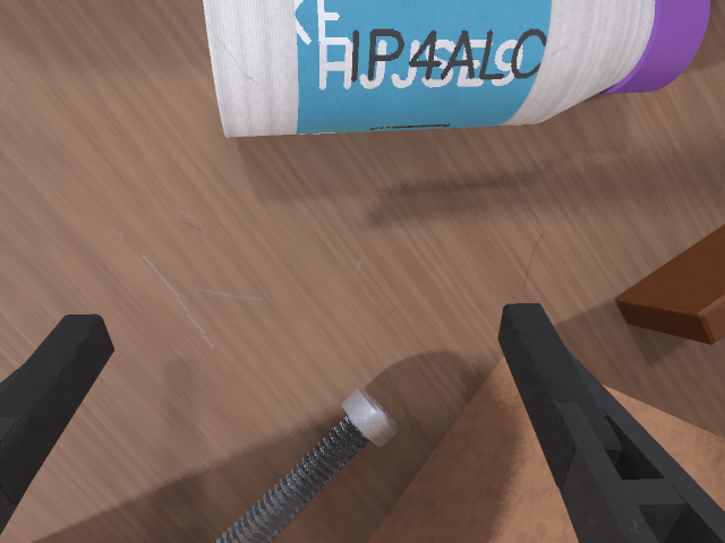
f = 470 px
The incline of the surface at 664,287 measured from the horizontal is 90 degrees.
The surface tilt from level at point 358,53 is 34 degrees.
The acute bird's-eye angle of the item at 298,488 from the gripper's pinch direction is 41 degrees.
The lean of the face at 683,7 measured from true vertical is 85 degrees.
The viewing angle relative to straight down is 13 degrees.
